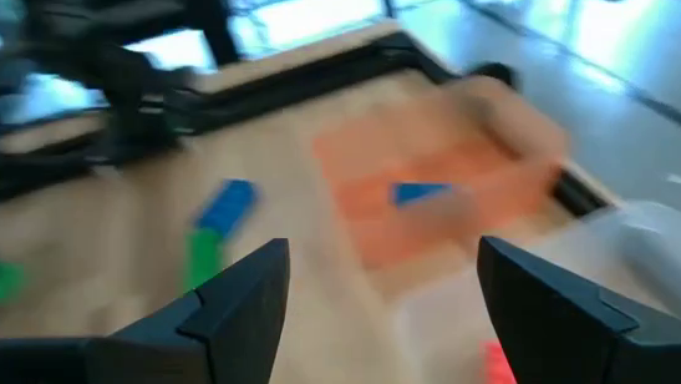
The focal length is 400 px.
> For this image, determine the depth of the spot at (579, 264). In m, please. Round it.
Roughly 0.28 metres.
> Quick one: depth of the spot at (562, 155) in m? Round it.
Roughly 0.30 metres.
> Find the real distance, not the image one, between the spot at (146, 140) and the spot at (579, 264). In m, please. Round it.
Roughly 0.47 metres.
